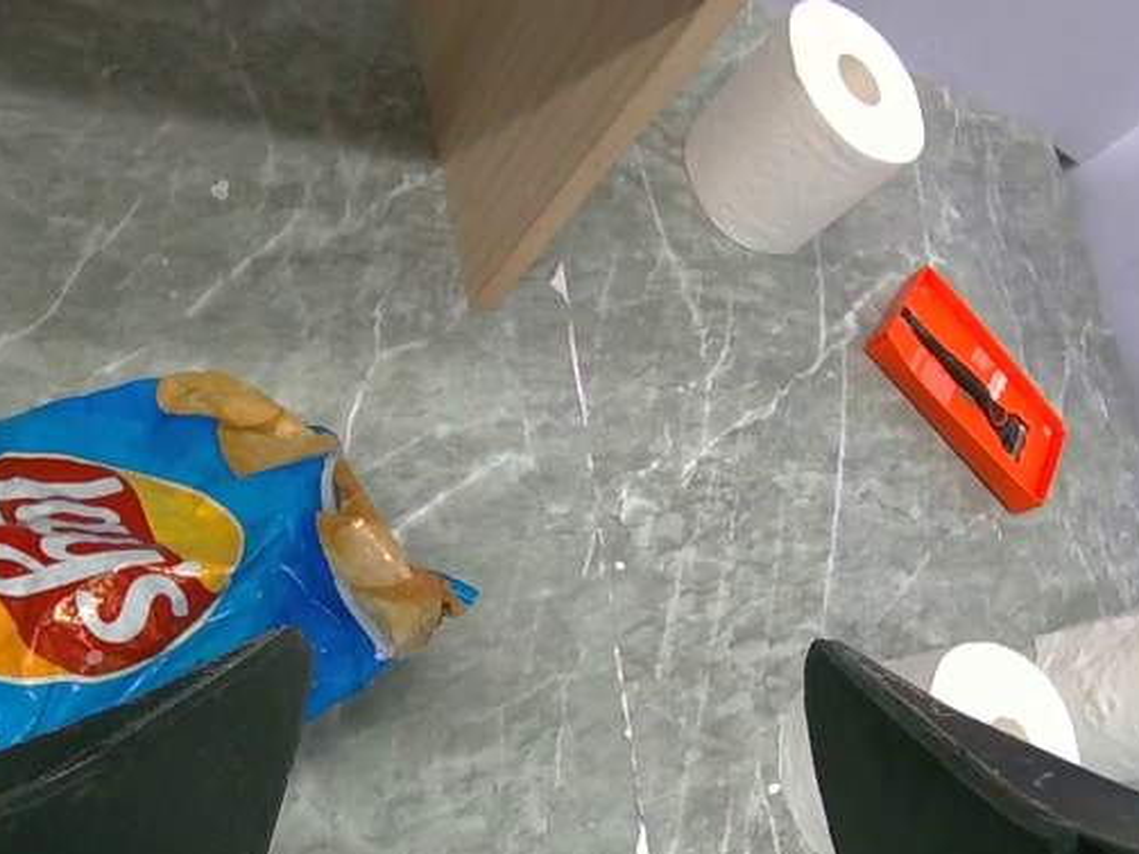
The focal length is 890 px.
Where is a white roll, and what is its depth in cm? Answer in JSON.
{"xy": [814, 123], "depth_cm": 49.4}
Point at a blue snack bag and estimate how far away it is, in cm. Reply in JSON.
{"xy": [80, 549], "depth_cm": 26.0}
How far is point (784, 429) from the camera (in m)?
0.547
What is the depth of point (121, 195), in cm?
37.8
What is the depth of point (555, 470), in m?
0.452
